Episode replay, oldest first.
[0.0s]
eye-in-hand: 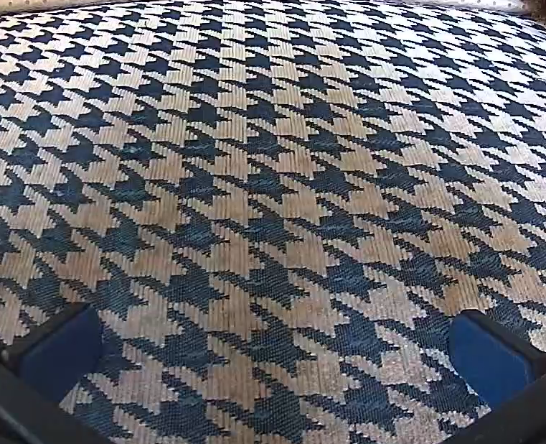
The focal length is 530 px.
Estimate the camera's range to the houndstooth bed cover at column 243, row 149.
20.9 centimetres
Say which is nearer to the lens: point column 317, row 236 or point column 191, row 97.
Point column 317, row 236
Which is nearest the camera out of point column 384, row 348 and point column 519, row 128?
Point column 384, row 348
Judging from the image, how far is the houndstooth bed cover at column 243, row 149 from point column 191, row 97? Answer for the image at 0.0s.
4.5 centimetres
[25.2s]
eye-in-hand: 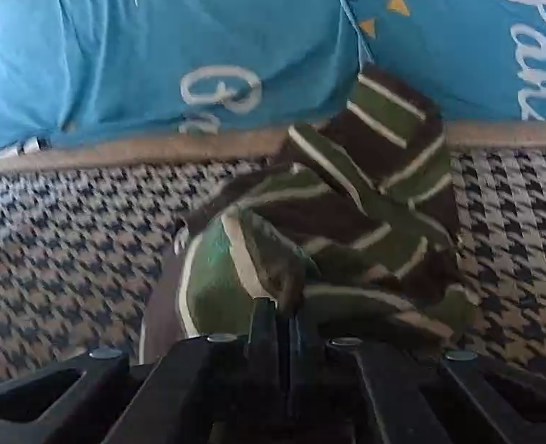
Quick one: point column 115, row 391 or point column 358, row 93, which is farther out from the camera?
Point column 358, row 93
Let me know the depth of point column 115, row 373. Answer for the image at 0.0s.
13.6 centimetres
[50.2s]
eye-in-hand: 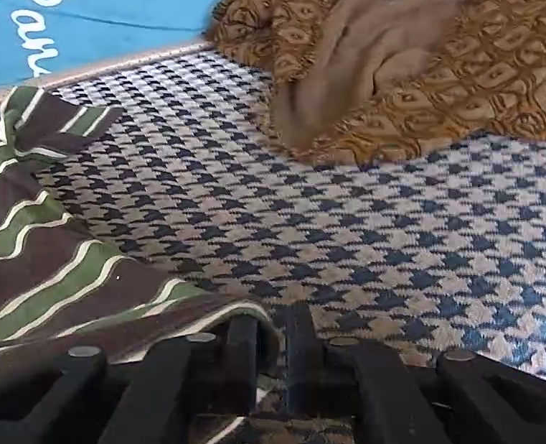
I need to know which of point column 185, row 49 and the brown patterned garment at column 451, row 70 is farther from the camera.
Point column 185, row 49
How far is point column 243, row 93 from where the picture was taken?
49.7 centimetres
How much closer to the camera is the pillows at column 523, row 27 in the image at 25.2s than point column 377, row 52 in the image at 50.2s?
6.7 centimetres
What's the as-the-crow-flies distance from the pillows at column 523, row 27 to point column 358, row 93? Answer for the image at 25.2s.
16.1 centimetres
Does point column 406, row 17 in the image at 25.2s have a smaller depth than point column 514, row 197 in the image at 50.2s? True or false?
False
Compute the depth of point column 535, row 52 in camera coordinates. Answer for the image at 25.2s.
41.4 centimetres
